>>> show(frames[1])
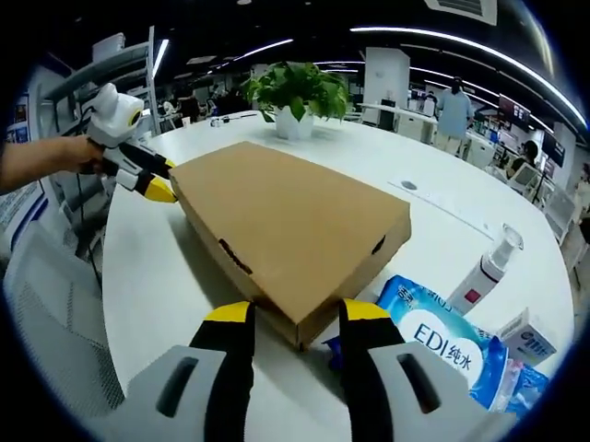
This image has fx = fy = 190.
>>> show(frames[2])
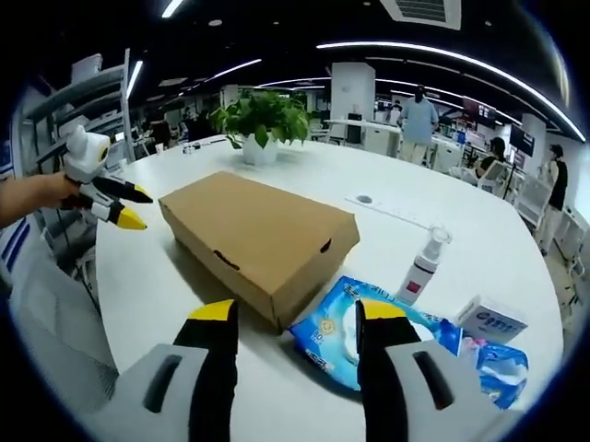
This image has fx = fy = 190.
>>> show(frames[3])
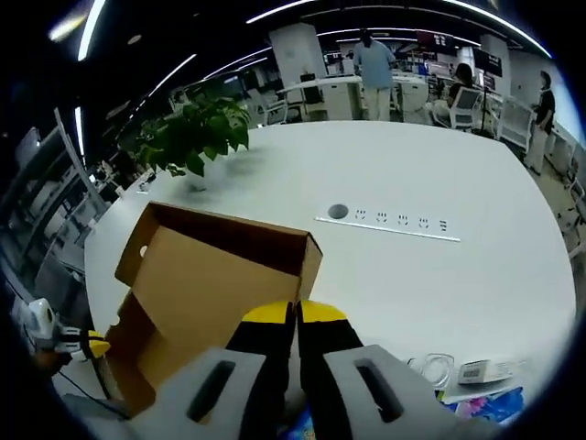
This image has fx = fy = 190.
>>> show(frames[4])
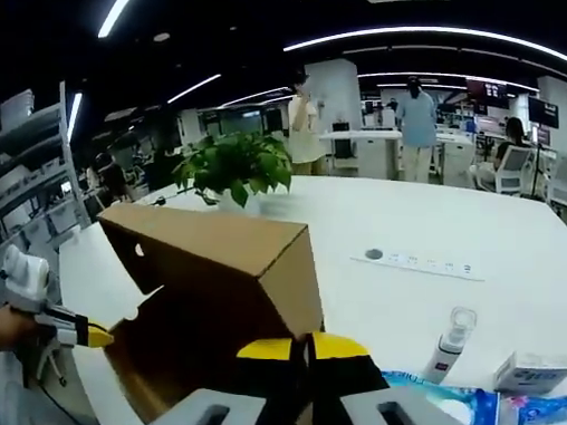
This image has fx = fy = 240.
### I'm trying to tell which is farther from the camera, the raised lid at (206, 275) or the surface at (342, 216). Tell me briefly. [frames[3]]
The surface at (342, 216) is more distant.

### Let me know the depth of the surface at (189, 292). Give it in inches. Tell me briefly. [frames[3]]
I'd estimate 7.0 inches.

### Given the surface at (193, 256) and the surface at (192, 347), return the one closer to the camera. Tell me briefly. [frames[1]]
The surface at (192, 347) is closer to the camera.

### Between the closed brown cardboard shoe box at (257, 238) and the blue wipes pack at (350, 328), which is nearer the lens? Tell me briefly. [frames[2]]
Looks like the blue wipes pack.

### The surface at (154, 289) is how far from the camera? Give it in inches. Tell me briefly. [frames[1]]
Its depth is about 7.3 inches.

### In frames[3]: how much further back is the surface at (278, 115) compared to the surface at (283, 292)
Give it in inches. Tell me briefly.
Roughly 103.1 inches farther from the camera.

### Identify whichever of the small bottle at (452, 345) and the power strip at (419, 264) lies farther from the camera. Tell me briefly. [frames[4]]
The power strip lies farther out.

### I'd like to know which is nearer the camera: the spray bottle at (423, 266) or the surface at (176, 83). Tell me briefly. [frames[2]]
The spray bottle at (423, 266) is in front.

